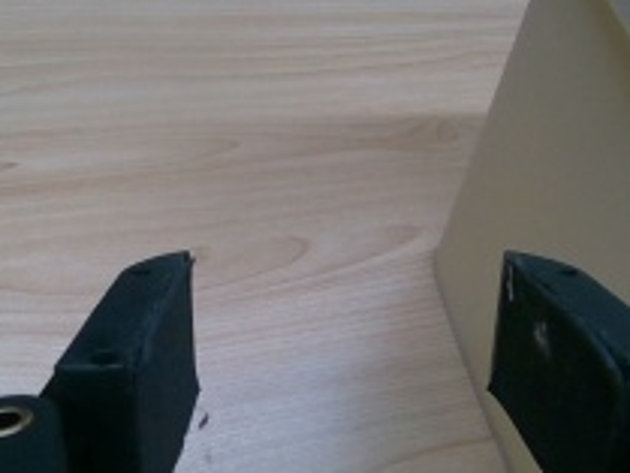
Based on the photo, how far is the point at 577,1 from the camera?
16.8 cm

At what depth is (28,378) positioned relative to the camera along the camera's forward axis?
0.216 metres

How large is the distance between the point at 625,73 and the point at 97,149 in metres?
0.215

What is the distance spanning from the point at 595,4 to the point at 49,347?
19.6cm

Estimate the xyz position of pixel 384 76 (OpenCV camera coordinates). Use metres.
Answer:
(0.036, -0.084, 0.352)

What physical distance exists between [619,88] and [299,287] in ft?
0.453

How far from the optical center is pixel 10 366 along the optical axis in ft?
0.715

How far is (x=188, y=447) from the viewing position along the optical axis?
210 mm

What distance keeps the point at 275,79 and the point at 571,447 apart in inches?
11.18

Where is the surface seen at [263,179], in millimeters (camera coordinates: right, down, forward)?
(-23, -25, 291)

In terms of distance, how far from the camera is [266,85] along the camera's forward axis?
33.3cm

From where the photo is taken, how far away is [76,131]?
294mm

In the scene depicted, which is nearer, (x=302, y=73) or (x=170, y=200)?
(x=170, y=200)

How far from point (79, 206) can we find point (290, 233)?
8.8 cm

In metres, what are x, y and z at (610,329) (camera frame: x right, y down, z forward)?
(0.034, 0.011, 0.078)

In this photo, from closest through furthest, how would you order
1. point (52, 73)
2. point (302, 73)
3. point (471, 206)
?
point (471, 206) < point (52, 73) < point (302, 73)

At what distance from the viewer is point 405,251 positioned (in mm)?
277

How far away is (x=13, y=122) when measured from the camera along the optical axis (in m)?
0.292

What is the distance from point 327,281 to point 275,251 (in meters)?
0.025

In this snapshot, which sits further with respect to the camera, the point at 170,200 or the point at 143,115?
the point at 143,115

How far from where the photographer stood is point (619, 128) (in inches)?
6.17

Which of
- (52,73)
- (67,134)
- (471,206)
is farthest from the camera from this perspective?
(52,73)

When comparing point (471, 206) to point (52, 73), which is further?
point (52, 73)
